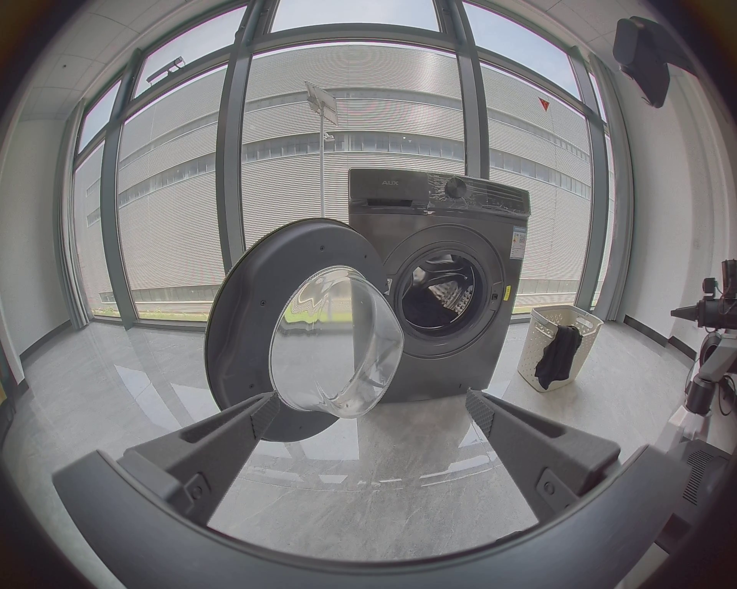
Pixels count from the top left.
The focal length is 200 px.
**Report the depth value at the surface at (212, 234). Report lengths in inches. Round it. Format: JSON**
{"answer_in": 40}

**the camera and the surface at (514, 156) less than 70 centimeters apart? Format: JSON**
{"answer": false}

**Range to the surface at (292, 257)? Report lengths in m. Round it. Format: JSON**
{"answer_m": 0.27}

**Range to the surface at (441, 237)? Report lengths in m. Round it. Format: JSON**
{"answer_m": 0.54}

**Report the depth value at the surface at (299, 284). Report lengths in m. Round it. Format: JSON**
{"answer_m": 0.29}

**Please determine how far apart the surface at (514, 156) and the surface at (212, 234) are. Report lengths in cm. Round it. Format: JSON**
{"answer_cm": 201}

